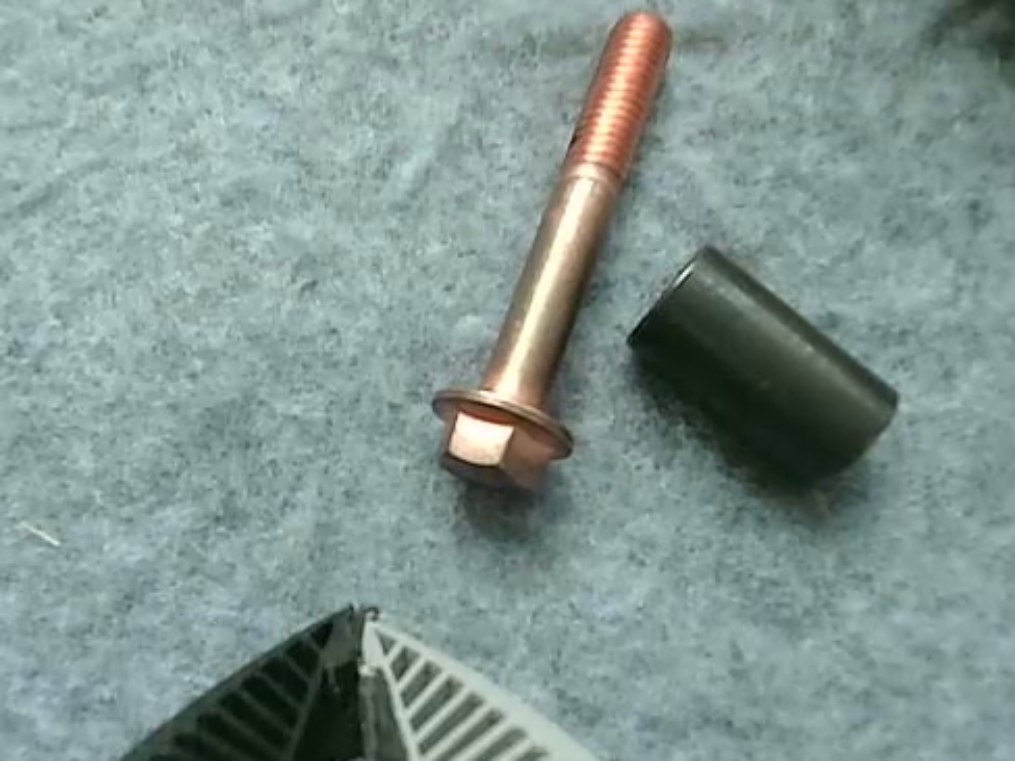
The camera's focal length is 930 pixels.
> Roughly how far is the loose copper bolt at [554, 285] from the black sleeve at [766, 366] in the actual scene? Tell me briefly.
I'd say 0.031 meters.
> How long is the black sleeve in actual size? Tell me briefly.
Roughly 0.034 meters.
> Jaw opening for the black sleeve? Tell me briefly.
0.018 meters, roughly.
